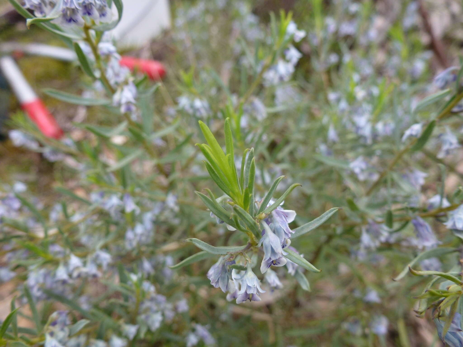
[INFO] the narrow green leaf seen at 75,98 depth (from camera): 0.190 m
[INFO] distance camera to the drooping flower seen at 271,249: 0.116 m
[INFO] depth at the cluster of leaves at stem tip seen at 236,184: 0.122 m
